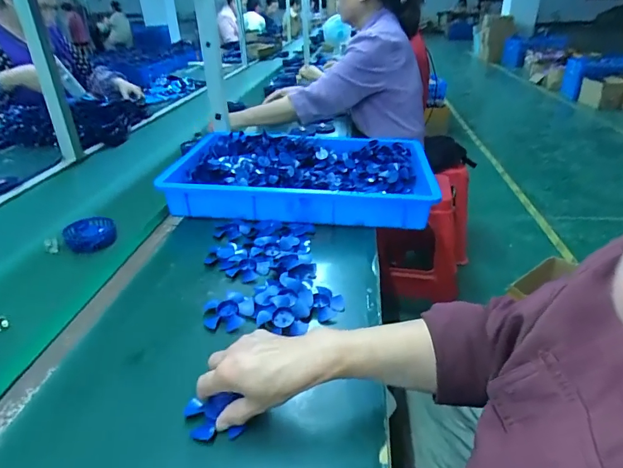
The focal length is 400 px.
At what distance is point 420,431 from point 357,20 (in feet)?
3.879

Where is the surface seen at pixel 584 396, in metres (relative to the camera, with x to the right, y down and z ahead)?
(0.158, 0.094, 0.233)

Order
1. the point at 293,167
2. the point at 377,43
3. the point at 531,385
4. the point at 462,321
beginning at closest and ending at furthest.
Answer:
the point at 531,385 < the point at 462,321 < the point at 293,167 < the point at 377,43

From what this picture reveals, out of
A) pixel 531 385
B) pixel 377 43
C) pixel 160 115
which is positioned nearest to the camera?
pixel 531 385

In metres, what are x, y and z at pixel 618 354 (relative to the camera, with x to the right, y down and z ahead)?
(0.171, 0.067, 0.225)

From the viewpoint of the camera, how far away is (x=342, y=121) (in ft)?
4.675

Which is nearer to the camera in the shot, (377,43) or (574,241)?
(377,43)

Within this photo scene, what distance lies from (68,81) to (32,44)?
1.870 ft

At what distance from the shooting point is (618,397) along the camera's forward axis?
21.8 cm

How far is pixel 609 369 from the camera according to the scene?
0.227 metres

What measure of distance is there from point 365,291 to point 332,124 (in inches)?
37.02

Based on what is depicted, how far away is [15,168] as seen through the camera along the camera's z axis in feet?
3.875

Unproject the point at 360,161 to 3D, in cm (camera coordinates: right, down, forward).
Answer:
(12.2, -18.1, 101.0)

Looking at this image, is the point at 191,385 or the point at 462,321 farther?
the point at 191,385

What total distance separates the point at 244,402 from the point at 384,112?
1116 millimetres

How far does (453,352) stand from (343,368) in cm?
11.6

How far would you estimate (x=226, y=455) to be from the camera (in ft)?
1.324

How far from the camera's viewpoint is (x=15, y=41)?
1.537 metres

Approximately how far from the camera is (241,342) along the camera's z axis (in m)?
0.422

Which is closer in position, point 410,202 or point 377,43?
point 410,202

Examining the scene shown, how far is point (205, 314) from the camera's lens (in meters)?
0.584

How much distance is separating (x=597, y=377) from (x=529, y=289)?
118.1cm

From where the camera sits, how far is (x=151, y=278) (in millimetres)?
647
